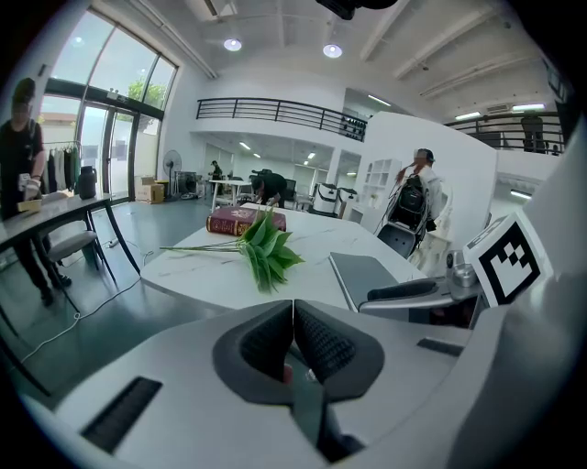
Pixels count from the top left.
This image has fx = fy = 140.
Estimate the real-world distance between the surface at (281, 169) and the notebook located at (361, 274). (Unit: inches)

They're about 282.1 inches apart.

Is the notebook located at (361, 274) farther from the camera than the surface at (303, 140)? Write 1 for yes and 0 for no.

0

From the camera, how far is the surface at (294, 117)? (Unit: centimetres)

Approximately 385.3 centimetres.

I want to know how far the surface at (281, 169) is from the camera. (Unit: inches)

The camera is 263.6 inches from the surface at (281, 169).

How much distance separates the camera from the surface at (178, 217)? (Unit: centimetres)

About 242.3 centimetres from the camera.

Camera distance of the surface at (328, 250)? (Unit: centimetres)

39.3 centimetres from the camera.

